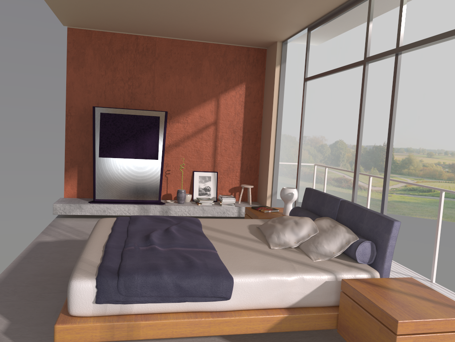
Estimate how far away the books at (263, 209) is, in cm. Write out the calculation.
Edge pixels: (252, 208), (277, 208)
True size ~ 33.1 cm
Size in the image = 277 - 252 = 25 px
Focal length ~ 390 px
Depth = focal length * true size / size in the image = 390 * 33.1 / 25 = 516.4 cm
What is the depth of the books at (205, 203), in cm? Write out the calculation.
Edge pixels: (196, 203), (213, 202)
True size ~ 30.9 cm
Size in the image = sqrt((213 - 196)**2 + (203 - 202)**2) = 17 px
Depth = focal length * true size / size in the image = 390 * 30.9 / 17 = 708.9 cm
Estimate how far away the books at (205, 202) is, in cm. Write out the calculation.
Edge pixels: (196, 202), (213, 202)
True size ~ 31.4 cm
Size in the image = 213 - 196 = 17 px
Depth = focal length * true size / size in the image = 390 * 31.4 / 17 = 720.4 cm
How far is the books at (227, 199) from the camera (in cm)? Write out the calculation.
Edge pixels: (218, 198), (235, 199)
True size ~ 31.3 cm
Size in the image = sqrt((235 - 218)**2 + (199 - 198)**2) = 17 px
Depth = focal length * true size / size in the image = 390 * 31.3 / 17 = 718.1 cm
